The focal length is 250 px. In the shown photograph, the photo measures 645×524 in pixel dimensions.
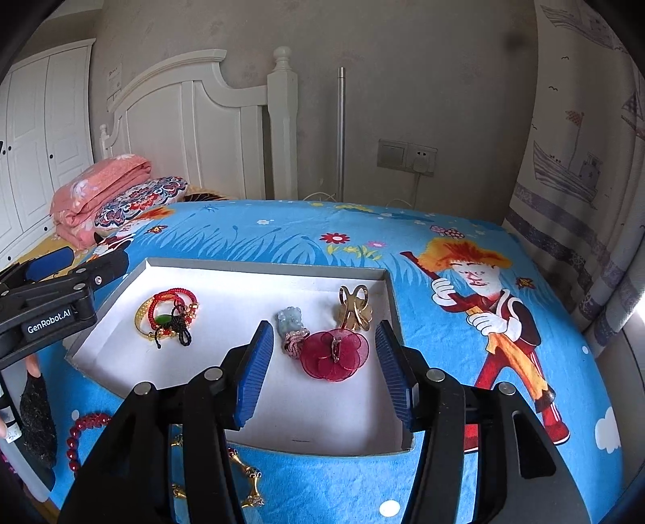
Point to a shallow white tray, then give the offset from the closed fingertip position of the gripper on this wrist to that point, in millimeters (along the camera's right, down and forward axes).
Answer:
(226, 278), offset (-108, -23, 127)

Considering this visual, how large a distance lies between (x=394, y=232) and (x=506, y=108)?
0.583 meters

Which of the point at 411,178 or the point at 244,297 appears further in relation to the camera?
the point at 411,178

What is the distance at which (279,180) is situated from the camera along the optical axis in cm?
78.9

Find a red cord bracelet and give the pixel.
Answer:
(173,297)

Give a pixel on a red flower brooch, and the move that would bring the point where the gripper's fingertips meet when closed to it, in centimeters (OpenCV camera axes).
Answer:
(335,355), offset (0.7, 2.7, 4.1)

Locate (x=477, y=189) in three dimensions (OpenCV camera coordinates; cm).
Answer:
(46.9, -23.7, 63.5)

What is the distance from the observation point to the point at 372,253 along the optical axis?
33.2 centimetres

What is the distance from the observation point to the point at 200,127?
791 millimetres

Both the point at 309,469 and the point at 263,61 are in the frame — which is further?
the point at 263,61

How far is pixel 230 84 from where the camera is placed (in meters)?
0.699

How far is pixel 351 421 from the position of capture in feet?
0.488

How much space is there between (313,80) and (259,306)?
2.417 feet

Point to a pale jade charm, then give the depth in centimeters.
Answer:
(291, 319), 21.2 centimeters

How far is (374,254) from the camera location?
1.081 feet

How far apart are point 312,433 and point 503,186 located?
0.803 meters

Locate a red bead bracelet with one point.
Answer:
[83, 437]

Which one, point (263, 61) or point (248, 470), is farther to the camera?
point (263, 61)

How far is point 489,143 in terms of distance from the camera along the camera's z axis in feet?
1.789

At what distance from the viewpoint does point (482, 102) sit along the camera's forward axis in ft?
1.603

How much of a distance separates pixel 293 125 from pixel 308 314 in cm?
68.7

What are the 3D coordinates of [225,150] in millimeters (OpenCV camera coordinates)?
(-373, -435, 814)

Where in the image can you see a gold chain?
(246, 480)
